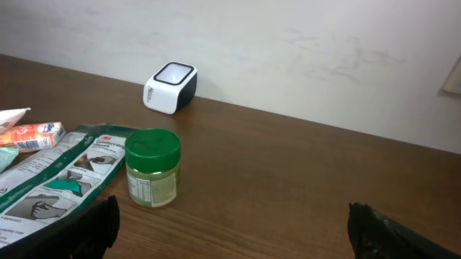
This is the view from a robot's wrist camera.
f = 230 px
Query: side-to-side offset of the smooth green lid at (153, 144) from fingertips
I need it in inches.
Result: Left 3.6 in
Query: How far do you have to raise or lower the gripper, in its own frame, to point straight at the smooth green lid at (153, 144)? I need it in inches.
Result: Down 2.5 in
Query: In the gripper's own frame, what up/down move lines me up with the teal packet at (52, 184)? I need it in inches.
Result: Down 4.5 in
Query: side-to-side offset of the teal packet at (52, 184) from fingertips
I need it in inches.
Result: Left 8.8 in
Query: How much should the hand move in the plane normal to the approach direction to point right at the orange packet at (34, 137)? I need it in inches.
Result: Left 11.7 in and down 3.4 in
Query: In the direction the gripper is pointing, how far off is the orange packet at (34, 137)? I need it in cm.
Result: About 24.1 cm
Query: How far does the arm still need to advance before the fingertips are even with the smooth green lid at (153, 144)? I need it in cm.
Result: About 17.5 cm
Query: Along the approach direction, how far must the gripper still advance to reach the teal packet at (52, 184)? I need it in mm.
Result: About 162 mm
